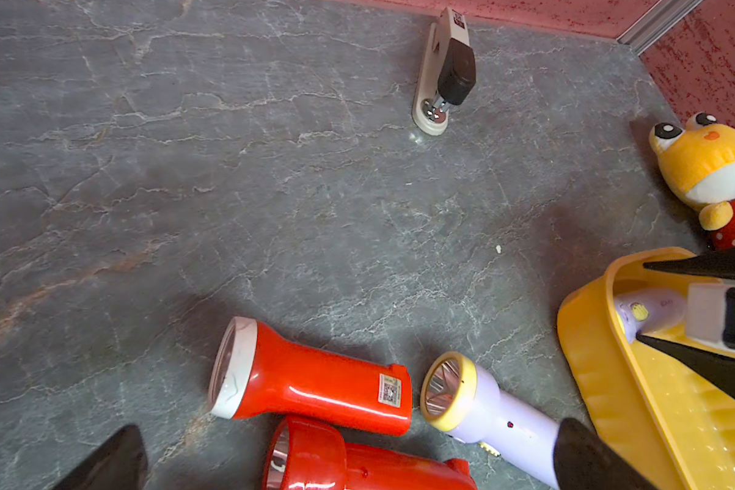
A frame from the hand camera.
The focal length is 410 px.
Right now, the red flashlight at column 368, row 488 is 0.14 metres from the gripper tips.
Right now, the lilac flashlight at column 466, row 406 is 0.18 metres from the gripper tips.
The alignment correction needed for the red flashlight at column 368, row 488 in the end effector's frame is 0.01 metres right and 0.13 metres down.
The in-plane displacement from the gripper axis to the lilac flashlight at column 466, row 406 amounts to 0.07 metres right and 0.12 metres down.
